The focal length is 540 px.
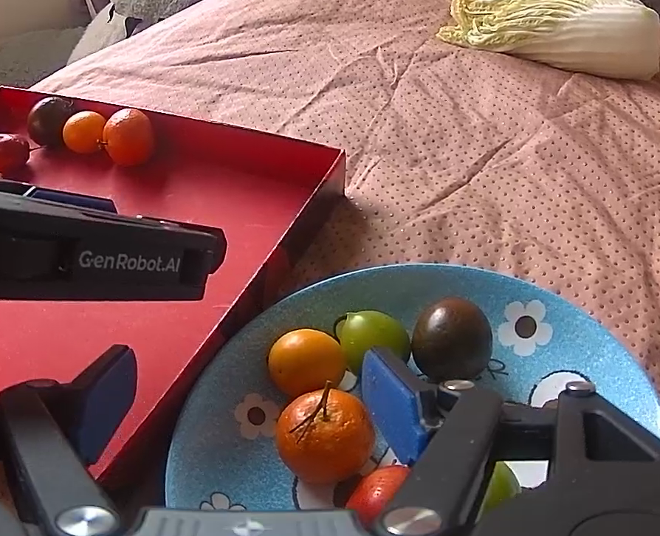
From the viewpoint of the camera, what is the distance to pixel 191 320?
10.73 inches

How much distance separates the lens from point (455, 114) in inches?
15.33

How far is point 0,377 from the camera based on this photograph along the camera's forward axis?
0.24 meters

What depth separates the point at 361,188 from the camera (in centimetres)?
34.2

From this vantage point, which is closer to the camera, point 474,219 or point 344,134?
point 474,219

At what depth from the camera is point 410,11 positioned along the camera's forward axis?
51.5 cm

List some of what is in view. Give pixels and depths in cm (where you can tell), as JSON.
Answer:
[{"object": "blue bowl", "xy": [582, 342], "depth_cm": 23.8}, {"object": "red fruit", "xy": [379, 492]}, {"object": "green fruit", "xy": [373, 339]}, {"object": "dark plum", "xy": [452, 339], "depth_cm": 23.3}]

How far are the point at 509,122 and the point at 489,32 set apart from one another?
13.1 cm

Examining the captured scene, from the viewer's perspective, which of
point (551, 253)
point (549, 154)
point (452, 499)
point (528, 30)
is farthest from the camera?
point (528, 30)

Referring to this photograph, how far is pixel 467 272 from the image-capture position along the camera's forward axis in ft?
0.87

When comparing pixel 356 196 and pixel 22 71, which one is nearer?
pixel 356 196

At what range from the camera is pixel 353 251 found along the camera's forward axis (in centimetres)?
30.1

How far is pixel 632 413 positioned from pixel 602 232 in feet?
0.39

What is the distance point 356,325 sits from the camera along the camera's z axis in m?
0.24

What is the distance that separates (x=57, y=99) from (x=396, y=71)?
0.903 feet

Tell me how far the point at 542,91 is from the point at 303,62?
205 millimetres

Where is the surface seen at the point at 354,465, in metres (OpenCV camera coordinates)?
(0.011, 0.076, 0.204)

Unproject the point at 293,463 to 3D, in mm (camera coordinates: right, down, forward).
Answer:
(-12, 75, 203)
